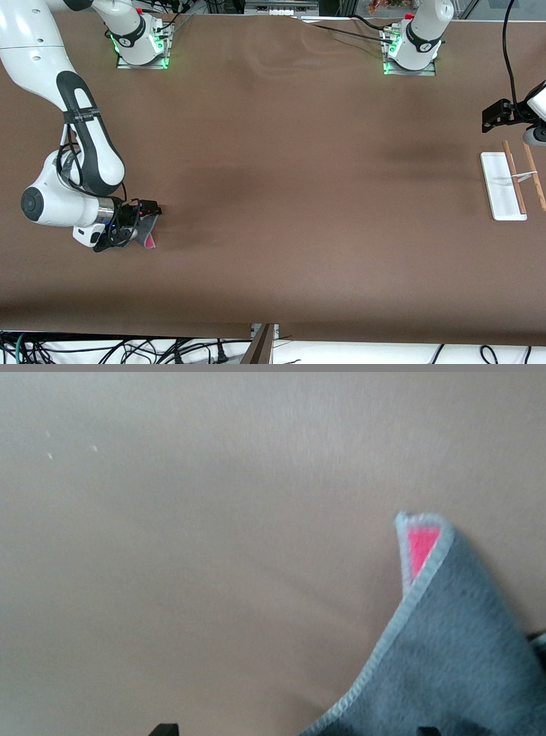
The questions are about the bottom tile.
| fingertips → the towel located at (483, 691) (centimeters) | 7.3 |
